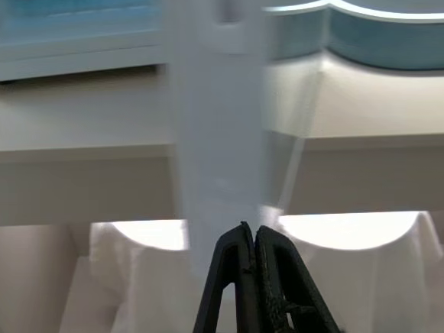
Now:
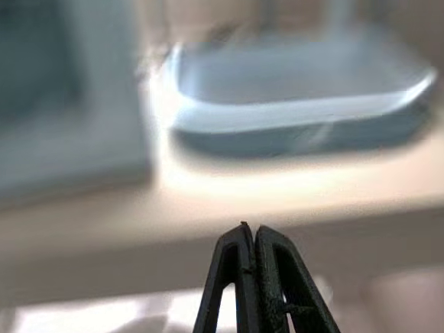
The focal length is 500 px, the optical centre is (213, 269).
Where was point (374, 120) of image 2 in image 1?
out of view
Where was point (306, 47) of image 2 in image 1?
out of view
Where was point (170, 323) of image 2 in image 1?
hidden
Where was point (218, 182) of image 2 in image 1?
[387, 87]
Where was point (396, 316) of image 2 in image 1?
out of view
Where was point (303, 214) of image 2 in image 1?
out of view
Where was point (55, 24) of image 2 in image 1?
out of view
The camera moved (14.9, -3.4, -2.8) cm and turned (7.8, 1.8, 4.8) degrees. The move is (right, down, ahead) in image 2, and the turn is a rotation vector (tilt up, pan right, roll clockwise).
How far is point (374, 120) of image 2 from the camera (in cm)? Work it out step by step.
Match in image 1: out of view, so can't triangulate
Estimated depth: about 60.1 cm
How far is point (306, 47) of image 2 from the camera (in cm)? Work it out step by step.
Match in image 1: out of view, so can't triangulate
Estimated depth: about 88.7 cm
